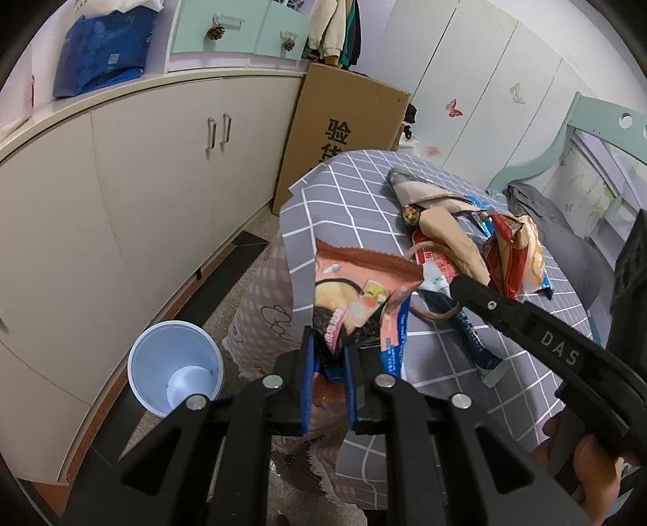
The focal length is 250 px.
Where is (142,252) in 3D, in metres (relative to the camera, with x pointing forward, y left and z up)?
(0.532, 0.485, 0.046)

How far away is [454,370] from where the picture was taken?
0.449 feet

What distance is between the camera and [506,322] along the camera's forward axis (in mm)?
109

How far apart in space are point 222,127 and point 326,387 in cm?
75.5

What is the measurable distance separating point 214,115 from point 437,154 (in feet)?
4.839

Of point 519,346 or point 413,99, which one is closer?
point 519,346

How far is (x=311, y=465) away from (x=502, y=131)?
6.405ft

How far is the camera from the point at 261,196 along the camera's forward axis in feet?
3.732

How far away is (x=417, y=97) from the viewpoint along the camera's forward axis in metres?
1.258

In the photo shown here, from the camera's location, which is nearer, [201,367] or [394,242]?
[394,242]

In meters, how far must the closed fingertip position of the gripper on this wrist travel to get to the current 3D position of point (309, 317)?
0.035

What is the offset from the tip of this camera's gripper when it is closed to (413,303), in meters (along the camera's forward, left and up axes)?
(0.034, -0.061, 0.011)

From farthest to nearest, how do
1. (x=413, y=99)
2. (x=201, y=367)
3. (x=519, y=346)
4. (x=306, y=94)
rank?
(x=413, y=99), (x=306, y=94), (x=201, y=367), (x=519, y=346)

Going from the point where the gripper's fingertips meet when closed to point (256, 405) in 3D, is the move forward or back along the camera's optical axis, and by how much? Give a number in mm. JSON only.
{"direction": "back", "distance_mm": 63}

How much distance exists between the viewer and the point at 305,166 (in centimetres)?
110.9

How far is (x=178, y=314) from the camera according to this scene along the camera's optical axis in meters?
0.804

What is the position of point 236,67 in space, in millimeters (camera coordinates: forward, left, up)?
(589, 298, 680)

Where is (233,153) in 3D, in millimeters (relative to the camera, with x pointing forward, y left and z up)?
(745, 312, 396)

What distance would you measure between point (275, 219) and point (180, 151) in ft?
2.686

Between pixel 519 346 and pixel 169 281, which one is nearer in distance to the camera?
pixel 519 346

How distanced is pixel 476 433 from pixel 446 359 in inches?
3.88

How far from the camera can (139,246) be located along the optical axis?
511mm

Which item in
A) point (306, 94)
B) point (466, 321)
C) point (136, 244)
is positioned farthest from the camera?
point (306, 94)

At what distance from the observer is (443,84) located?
44.62 inches

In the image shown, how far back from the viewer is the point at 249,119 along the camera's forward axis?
0.711 meters

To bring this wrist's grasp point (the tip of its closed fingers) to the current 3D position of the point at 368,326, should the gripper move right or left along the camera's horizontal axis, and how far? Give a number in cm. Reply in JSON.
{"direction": "right", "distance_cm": 1.9}

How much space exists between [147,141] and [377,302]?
57.1 centimetres
